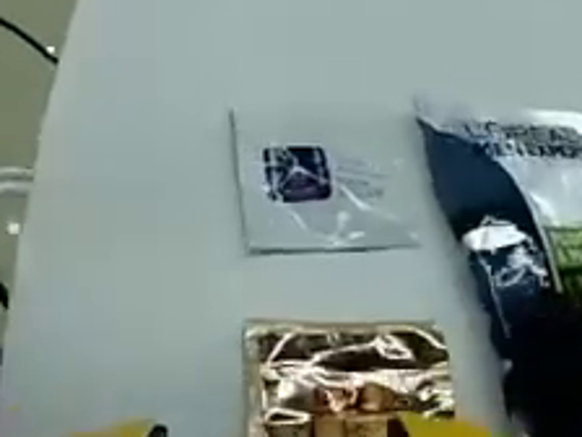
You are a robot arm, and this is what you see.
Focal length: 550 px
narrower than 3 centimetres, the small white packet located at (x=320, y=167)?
no
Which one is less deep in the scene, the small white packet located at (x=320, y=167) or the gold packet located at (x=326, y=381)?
the gold packet
